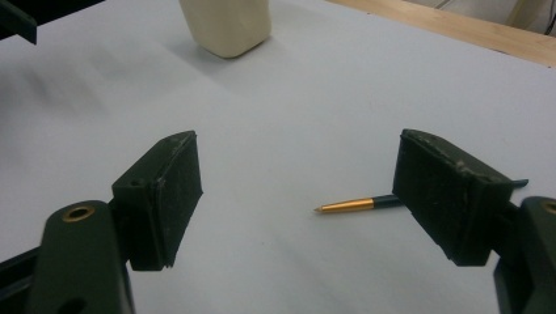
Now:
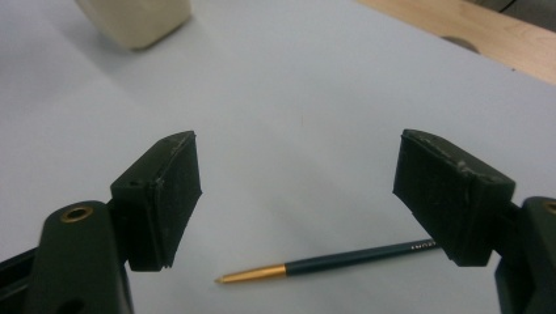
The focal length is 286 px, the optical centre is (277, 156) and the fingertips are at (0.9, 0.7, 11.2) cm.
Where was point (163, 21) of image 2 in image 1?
[252, 36]
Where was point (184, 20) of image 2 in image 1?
[265, 38]
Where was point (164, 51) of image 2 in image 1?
[250, 60]
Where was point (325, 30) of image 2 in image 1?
[382, 44]
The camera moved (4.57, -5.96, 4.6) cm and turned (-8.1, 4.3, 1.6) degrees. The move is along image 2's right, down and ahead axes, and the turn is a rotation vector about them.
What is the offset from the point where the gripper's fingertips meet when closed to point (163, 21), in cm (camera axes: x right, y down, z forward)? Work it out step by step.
Match in image 1: (252, 36)
Lens distortion: small
Without the rotation = (252, 36) rotated by (8.1, -4.3, -1.6) degrees = (223, -15)
Parallax in x = 223 - 163 = 60 px
Pixels from centre = 223 - 277 = -54 px
Depth = (focal length * move right - pixels from centre * move ahead) / parallax = (286 * 4.57 - (-54) * 4.6) / 60 = (1307.02 - (-248.4)) / 60 = 1555.42 / 60 = 25.9 cm
Right of the camera ~ -10.5 cm
Down from the camera ~ -12.4 cm
Offset = (right, down, depth) - fingertips = (-10.5, -12.4, 25.9) - (0.9, 0.7, 11.2) = (-11.4, -13.1, 14.7) cm
Between the fingers? no
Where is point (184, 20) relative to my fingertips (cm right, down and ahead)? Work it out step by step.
Match in image 1: (265, 38)
Lens distortion: small
Without the rotation = (265, 38) rotated by (8.1, -4.3, -1.6) degrees = (238, -13)
Parallax in x = 238 - 184 = 54 px
Pixels from centre = 238 - 277 = -39 px
Depth = (focal length * move right - pixels from centre * move ahead) / parallax = (286 * 4.57 - (-39) * 4.6) / 54 = (1307.02 - (-179.4)) / 54 = 1486.42 / 54 = 27.5 cm
Right of the camera ~ -9.1 cm
Down from the camera ~ -13.3 cm
Offset = (right, down, depth) - fingertips = (-9.1, -13.3, 27.5) - (0.9, 0.7, 11.2) = (-10.0, -14.0, 16.3) cm
Between the fingers? no
